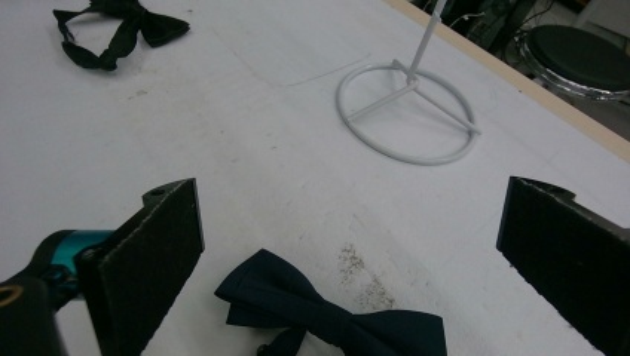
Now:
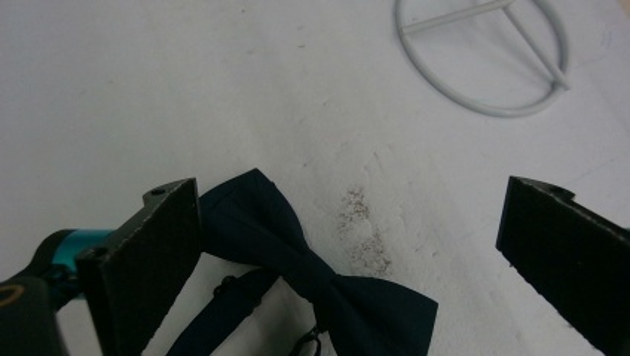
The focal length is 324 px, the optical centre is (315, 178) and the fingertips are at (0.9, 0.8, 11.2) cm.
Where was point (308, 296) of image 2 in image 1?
[334, 341]
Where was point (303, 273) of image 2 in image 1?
[326, 320]
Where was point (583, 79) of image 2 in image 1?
[488, 124]
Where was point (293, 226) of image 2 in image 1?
[307, 285]
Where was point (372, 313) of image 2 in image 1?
[392, 339]
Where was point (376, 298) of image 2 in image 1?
[391, 325]
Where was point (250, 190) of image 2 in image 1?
[263, 266]
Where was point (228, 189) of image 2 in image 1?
[244, 268]
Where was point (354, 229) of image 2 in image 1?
[355, 279]
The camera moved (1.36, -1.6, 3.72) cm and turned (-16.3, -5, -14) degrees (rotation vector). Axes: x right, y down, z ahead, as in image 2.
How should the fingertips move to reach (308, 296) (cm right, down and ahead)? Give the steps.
Match in image 1: (334, 341)
Lens distortion: small
Without the rotation = (334, 341) rotated by (16.3, 5, 14) degrees = (333, 242)
Shift in y = 242 - 296 = -54 px
Pixels from centre = 242 - 178 = 64 px
Depth = (focal length * move down - pixels from centre * move ahead) / shift = (324 * (-1.6) - 64 * 3.72) / (-54) = (-518.4 - 238.08) / (-54) = -756.48 / (-54) = 14.0 cm
Right of the camera = (x - centre x) * depth / focal length = (308 - 315) * 14.0 / 324 = -0.3 cm
Down from the camera = (y - centre y) * depth / focal length = (296 - 178) * 14.0 / 324 = 5.1 cm
From the fingertips = (right, down, depth) - fingertips = (-0.3, 5.1, 14.0) - (0.9, 0.8, 11.2) = (-1.2, 4.3, 2.8) cm
If I closed now, would that point be between the fingertips? no
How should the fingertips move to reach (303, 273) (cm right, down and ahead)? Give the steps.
Match in image 1: (326, 320)
Lens distortion: small
Without the rotation = (326, 320) rotated by (16.3, 5, 14) degrees = (331, 223)
Shift in y = 223 - 273 = -50 px
Pixels from centre = 223 - 178 = 45 px
Depth = (focal length * move down - pixels from centre * move ahead) / shift = (324 * (-1.6) - 45 * 3.72) / (-50) = (-518.4 - 167.4) / (-50) = -685.8 / (-50) = 13.7 cm
Right of the camera = (x - centre x) * depth / focal length = (303 - 315) * 13.7 / 324 = -0.5 cm
Down from the camera = (y - centre y) * depth / focal length = (273 - 178) * 13.7 / 324 = 4.0 cm
From the fingertips = (right, down, depth) - fingertips = (-0.5, 4.0, 13.7) - (0.9, 0.8, 11.2) = (-1.4, 3.2, 2.5) cm
If I closed now, would that point be between the fingertips? no
